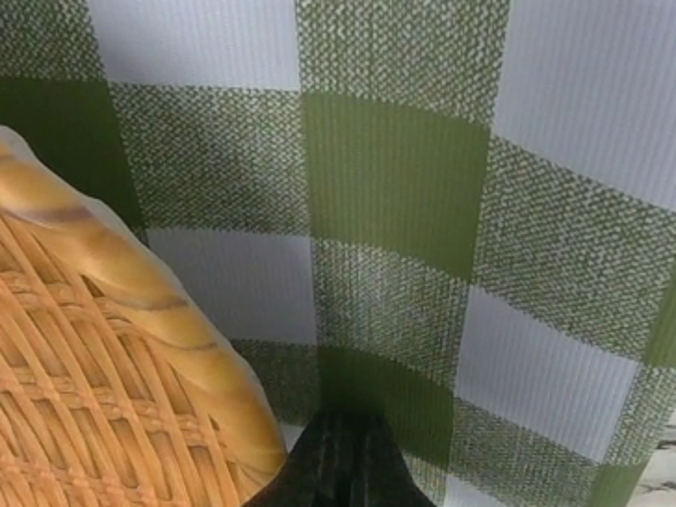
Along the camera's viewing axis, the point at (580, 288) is 10 centimeters out.
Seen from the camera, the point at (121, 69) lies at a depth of 11 centimeters.
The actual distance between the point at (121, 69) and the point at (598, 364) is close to 7 centimeters.
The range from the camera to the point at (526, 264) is 10 centimeters.
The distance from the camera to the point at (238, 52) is 10 centimeters.
